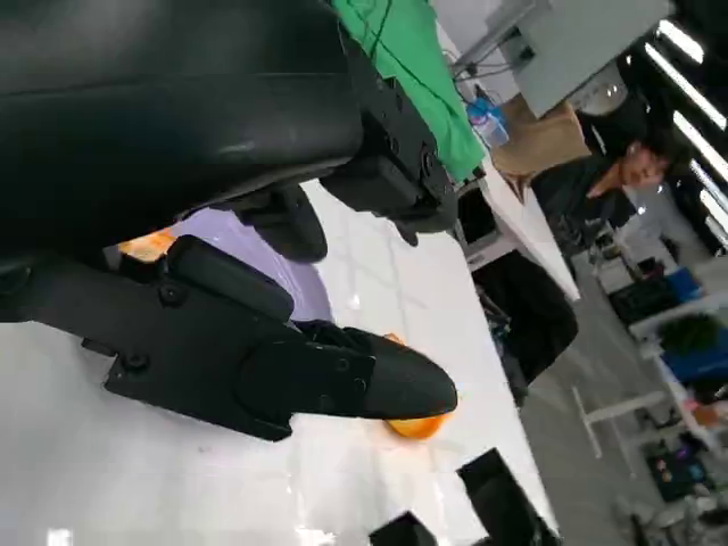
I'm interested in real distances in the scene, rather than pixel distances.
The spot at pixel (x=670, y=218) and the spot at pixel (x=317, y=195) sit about 5808 mm from each other.
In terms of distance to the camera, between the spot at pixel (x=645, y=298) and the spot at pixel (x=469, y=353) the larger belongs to the spot at pixel (x=645, y=298).
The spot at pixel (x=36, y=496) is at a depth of 195 mm.
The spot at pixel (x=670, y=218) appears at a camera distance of 5111 mm.
